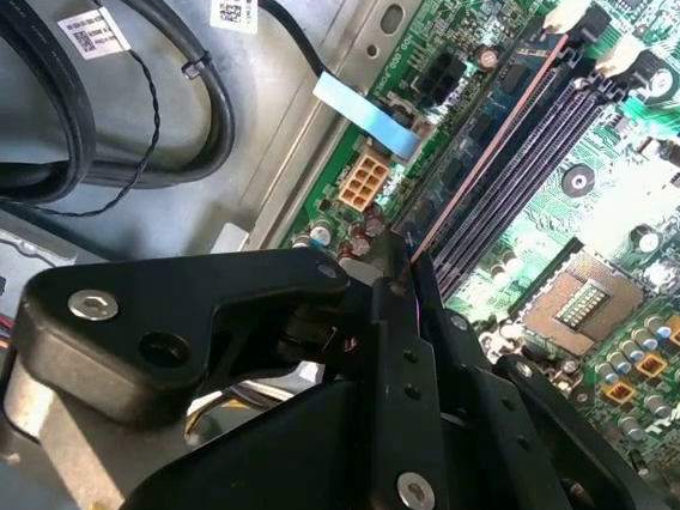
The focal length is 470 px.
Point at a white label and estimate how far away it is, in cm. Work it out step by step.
Location: (232, 7)
Endpoints: (211, 11), (256, 11)
Size in pixels = 256 - 211 = 45 px
True size ~ 1.3 cm
Depth = focal length * true size / size in pixels = 470 * 1.3 / 45 = 13.6 cm
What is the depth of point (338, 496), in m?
0.07
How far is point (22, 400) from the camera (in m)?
0.07
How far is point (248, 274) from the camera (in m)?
0.09
